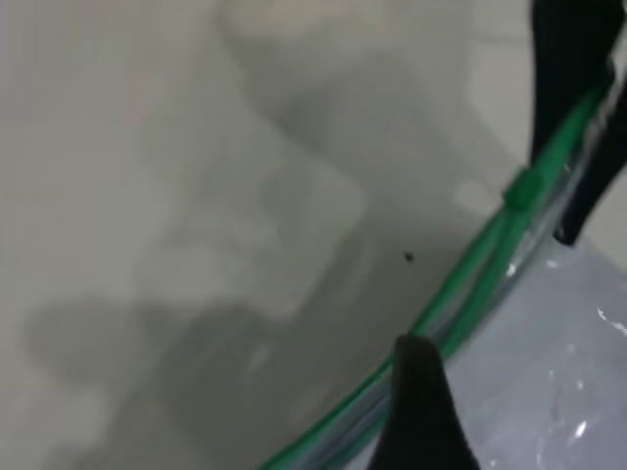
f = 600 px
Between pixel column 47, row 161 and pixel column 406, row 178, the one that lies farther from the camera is pixel column 406, row 178.
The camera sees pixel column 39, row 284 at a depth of 24.8cm.
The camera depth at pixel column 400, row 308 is 28.4cm.
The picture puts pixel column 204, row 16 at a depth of 29.0cm.
